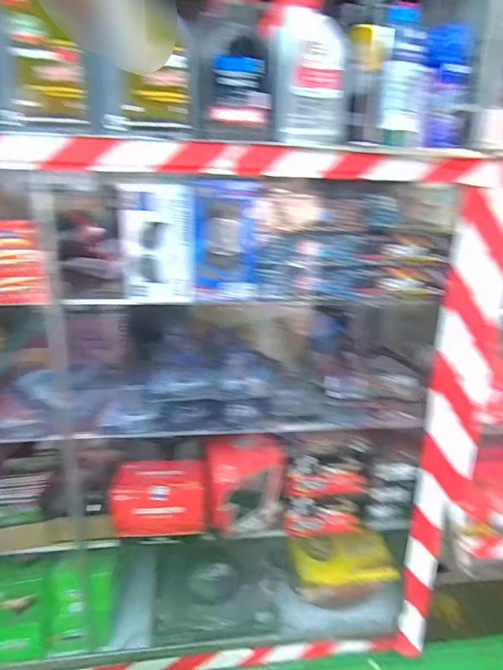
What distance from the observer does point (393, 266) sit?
2.393 feet

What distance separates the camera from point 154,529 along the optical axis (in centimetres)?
80.7

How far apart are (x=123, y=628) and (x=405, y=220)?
3.288 ft

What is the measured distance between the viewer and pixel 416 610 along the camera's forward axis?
3.028ft

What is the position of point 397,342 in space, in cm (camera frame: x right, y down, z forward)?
(34.4, 1.8, 102.0)

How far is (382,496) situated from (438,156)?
24.40 inches

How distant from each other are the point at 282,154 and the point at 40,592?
92.2 centimetres

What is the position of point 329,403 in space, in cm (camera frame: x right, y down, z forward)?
(14.7, 12.8, 80.9)

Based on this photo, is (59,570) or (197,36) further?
(59,570)

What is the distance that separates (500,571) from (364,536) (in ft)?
0.964

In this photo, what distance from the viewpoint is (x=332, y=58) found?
0.618 meters

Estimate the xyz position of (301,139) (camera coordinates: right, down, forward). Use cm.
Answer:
(7.6, -29.8, 65.7)

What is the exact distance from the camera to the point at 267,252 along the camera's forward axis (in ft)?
2.283

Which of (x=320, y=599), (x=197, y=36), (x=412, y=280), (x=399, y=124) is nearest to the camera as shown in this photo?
(x=197, y=36)

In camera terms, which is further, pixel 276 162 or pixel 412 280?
pixel 412 280

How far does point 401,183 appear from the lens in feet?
2.222

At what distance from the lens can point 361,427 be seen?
0.805 m

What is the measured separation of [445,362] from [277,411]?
1.054ft

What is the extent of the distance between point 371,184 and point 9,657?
1.104m

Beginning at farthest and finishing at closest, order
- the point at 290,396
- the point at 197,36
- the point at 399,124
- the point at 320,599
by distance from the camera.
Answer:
the point at 320,599 → the point at 290,396 → the point at 399,124 → the point at 197,36

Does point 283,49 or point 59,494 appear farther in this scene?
point 59,494

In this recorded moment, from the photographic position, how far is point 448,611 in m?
0.942

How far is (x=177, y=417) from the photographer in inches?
32.42
